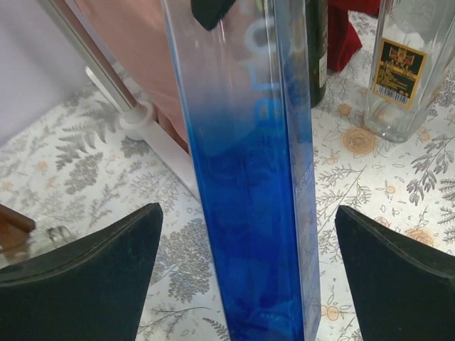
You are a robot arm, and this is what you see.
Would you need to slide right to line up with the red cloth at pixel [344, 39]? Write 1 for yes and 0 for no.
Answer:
1
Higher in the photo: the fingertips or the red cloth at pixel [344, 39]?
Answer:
the red cloth at pixel [344, 39]
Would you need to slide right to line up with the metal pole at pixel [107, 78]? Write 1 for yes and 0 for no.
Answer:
0
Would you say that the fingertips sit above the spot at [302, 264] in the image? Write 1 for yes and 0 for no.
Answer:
1
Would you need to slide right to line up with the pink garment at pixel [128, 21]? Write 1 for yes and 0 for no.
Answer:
0
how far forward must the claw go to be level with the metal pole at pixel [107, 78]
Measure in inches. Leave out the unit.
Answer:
10.2
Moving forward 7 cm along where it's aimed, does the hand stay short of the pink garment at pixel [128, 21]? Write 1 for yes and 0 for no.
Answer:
1
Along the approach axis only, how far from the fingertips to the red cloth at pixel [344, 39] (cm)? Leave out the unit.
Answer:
31.9
